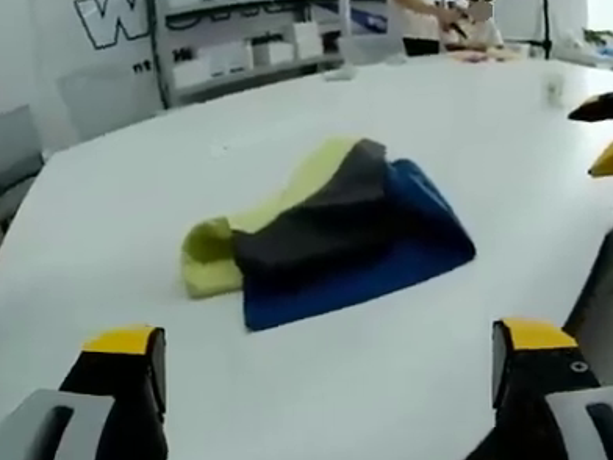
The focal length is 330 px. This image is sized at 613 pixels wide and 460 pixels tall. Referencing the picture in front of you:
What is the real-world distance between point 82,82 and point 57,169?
0.918m

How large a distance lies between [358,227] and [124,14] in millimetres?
2882

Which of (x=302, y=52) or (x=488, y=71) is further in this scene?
(x=302, y=52)

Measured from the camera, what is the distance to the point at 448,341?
0.693ft

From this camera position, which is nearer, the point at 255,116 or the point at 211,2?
the point at 255,116

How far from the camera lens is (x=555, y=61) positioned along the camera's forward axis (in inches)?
50.19

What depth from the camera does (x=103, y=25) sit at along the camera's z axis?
1951mm

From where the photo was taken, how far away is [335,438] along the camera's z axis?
0.557 ft

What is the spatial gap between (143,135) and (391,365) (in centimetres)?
90.1

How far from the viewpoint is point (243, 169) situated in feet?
1.709

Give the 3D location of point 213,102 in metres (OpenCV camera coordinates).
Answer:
(-0.338, -0.439, 1.080)

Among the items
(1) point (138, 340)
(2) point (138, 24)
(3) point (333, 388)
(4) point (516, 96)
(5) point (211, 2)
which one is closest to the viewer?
(1) point (138, 340)

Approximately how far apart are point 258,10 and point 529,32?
4.131 m

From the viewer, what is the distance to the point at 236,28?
8.545 feet

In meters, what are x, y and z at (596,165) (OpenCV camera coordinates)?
(0.224, -0.040, 0.180)

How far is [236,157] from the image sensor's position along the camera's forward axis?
573 millimetres

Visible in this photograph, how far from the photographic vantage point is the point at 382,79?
1.062m
